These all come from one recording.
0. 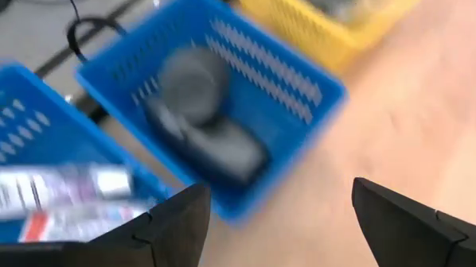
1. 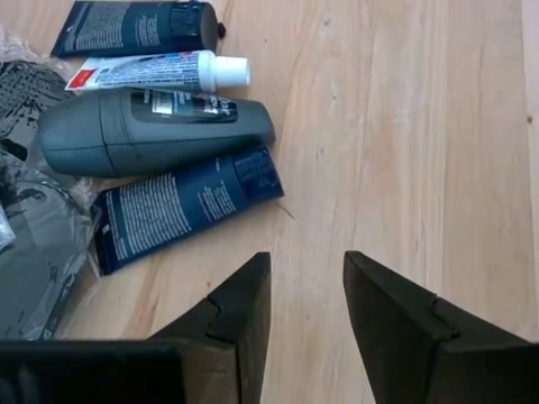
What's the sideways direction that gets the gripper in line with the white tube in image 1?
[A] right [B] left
B
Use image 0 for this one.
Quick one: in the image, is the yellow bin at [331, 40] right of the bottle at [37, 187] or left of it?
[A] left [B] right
B
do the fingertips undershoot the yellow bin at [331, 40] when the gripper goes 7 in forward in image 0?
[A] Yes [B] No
B
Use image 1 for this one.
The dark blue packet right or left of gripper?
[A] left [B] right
A
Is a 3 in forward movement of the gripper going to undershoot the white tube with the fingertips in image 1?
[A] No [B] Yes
B
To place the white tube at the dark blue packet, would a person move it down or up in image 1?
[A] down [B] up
A
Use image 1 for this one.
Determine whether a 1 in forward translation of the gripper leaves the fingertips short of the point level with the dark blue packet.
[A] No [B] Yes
B
